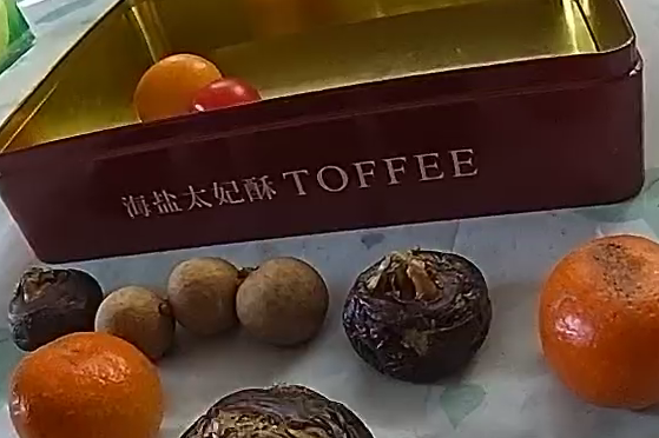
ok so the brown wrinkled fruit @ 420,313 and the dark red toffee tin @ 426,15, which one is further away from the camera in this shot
It's the dark red toffee tin.

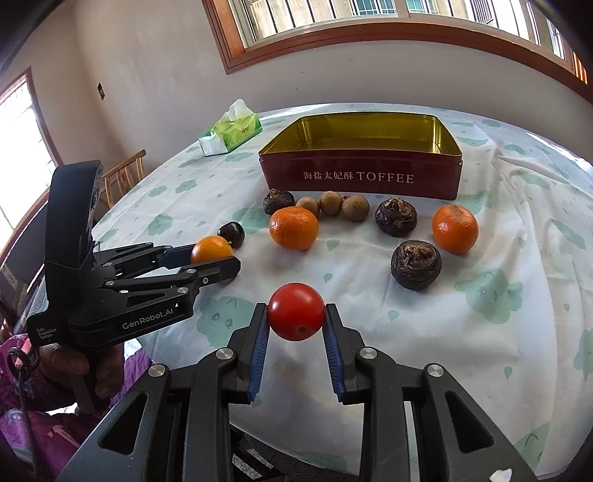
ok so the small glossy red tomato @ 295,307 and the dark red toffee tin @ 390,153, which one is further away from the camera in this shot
It's the dark red toffee tin.

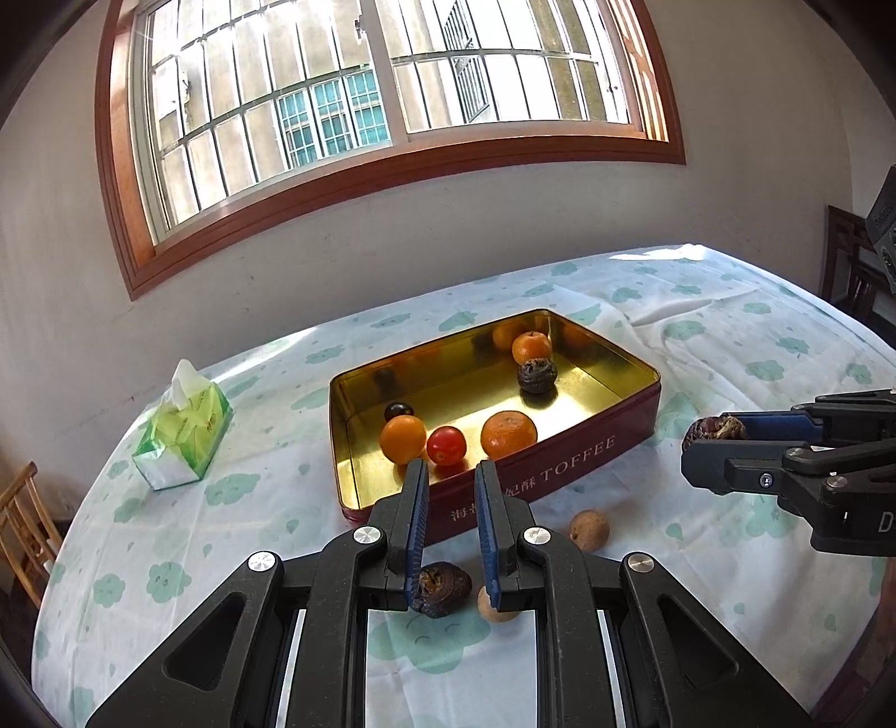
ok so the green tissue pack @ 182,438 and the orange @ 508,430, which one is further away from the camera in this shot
It's the green tissue pack.

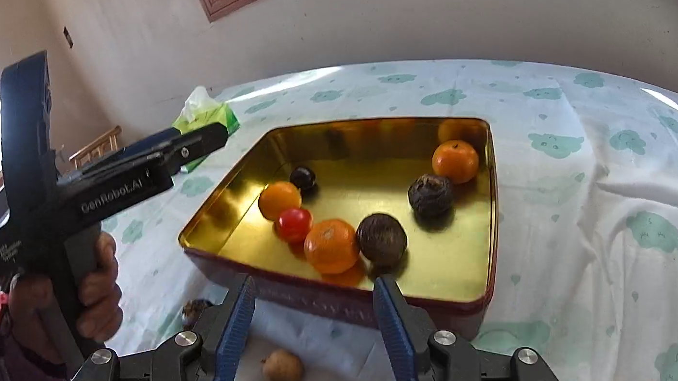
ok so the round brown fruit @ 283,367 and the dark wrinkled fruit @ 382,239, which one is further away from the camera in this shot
It's the dark wrinkled fruit.

